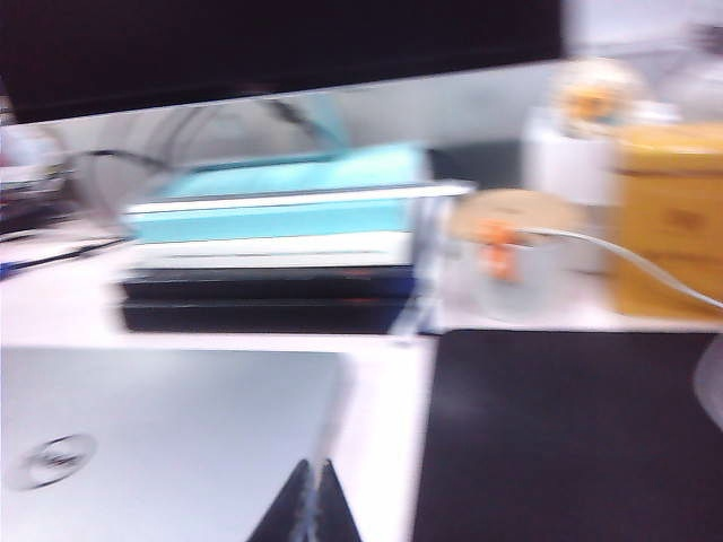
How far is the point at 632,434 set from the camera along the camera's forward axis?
30.0 cm

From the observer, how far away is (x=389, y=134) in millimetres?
629

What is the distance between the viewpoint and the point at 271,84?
447 millimetres

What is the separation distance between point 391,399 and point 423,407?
0.93 inches

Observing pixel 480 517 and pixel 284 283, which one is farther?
pixel 284 283

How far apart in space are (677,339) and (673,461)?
0.118 metres

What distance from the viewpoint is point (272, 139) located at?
0.628 m

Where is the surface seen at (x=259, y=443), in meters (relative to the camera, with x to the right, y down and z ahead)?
(-0.066, 0.106, 0.313)

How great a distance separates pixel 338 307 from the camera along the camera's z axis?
42.6 cm

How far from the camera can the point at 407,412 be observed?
342mm

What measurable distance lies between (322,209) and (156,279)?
0.546ft

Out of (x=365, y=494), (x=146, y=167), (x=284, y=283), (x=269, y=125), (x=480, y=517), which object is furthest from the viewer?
(x=146, y=167)

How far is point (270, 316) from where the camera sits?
442mm

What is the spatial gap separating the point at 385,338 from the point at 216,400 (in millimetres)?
140

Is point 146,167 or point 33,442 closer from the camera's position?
point 33,442

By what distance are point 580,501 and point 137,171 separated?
661 mm

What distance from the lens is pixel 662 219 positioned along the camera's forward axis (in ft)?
1.194

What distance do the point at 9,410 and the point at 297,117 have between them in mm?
384

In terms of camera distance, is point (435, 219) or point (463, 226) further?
point (435, 219)

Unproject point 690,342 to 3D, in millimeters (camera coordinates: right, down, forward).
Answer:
(228, 52, 365)

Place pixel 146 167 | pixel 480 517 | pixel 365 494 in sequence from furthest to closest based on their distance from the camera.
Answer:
pixel 146 167, pixel 365 494, pixel 480 517

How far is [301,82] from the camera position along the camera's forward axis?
0.443 metres

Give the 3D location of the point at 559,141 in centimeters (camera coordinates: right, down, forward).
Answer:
(15.9, -10.6, 42.8)
